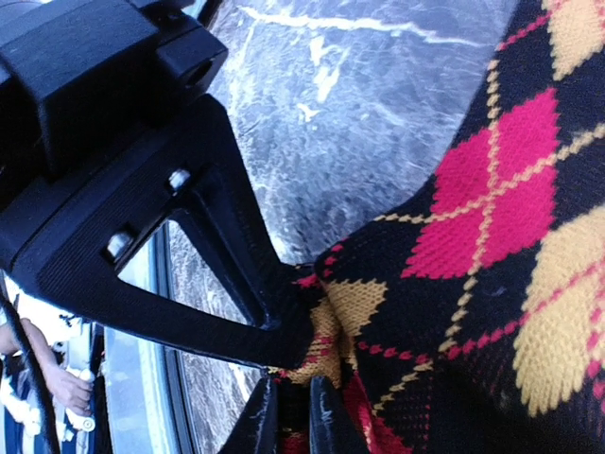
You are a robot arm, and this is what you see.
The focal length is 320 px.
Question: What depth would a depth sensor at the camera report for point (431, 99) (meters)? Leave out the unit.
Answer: 0.088

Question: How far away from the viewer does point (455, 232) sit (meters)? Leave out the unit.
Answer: 0.068

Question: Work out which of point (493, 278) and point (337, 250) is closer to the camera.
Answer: point (493, 278)

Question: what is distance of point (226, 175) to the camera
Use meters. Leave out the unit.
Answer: 0.082

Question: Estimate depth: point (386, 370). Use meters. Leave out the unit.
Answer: 0.069

